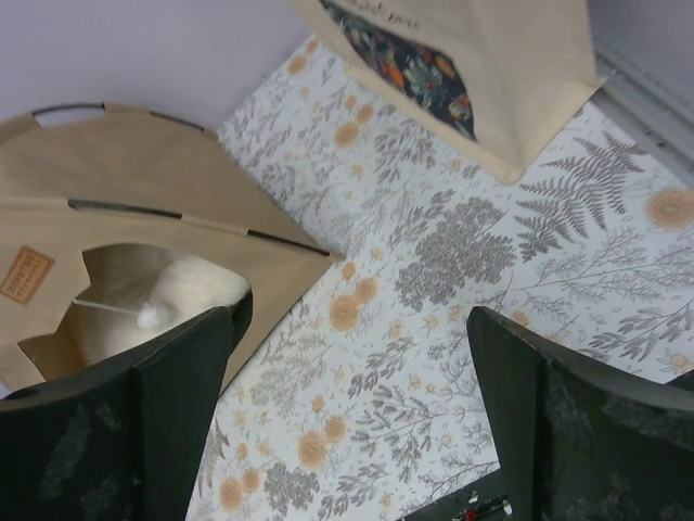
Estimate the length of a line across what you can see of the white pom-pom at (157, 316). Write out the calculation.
Actual size ≈ 3.8 cm
Endpoints: (138, 316), (170, 316)
Size in the image = 170 − 138 = 32 px
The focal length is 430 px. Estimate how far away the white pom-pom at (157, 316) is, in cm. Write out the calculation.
Depth = focal length × actual size ÷ size in the image = 430 × 3.8 ÷ 32 = 51.1 cm
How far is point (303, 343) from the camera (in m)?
0.567
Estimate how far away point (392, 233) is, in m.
0.541
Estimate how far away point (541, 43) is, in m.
0.355
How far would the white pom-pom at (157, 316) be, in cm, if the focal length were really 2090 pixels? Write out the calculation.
Depth = focal length × actual size ÷ size in the image = 2090 × 3.8 ÷ 32 = 248.2 cm
